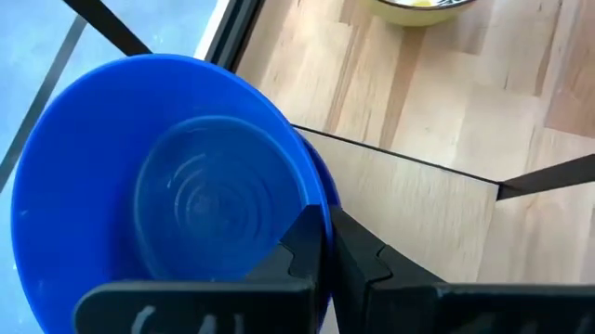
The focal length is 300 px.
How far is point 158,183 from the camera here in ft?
0.457

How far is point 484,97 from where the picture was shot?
0.215 metres

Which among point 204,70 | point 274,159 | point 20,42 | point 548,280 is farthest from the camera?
point 20,42

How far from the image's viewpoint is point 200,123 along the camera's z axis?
0.133 metres

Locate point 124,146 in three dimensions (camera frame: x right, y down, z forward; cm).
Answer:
(-7.7, -1.0, 13.1)

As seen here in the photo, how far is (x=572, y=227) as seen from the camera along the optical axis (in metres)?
0.190

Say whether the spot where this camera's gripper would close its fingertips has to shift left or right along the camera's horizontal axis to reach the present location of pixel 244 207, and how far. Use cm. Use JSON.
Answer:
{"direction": "left", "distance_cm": 3.5}

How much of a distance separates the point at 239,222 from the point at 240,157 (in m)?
0.029

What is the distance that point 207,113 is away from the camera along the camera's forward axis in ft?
0.424

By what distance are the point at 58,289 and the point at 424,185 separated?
0.175 metres

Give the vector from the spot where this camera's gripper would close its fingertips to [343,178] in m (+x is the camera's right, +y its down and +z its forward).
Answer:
(0.015, -0.014, 0.066)

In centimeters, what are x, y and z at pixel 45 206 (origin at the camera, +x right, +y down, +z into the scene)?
(-10.1, 1.4, 11.8)

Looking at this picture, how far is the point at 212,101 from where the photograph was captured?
0.122 meters

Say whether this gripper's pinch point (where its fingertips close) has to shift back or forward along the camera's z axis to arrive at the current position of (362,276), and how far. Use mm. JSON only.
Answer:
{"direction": "back", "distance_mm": 45}

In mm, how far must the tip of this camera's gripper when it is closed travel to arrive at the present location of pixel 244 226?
42

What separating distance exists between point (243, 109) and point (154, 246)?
0.078 metres

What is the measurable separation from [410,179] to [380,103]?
80 mm

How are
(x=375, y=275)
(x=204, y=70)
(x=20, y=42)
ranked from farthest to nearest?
(x=20, y=42) → (x=204, y=70) → (x=375, y=275)

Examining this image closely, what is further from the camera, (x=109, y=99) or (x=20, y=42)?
(x=20, y=42)

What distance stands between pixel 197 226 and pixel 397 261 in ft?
0.320

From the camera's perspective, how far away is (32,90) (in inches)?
54.04

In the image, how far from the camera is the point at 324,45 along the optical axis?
24.4 cm

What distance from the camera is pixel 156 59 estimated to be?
10.4 cm

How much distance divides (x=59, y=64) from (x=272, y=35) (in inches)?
64.01

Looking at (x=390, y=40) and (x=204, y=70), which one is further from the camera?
(x=390, y=40)

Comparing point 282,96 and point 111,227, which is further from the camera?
point 282,96

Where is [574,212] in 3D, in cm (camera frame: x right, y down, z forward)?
(17.6, 2.8, 19.1)
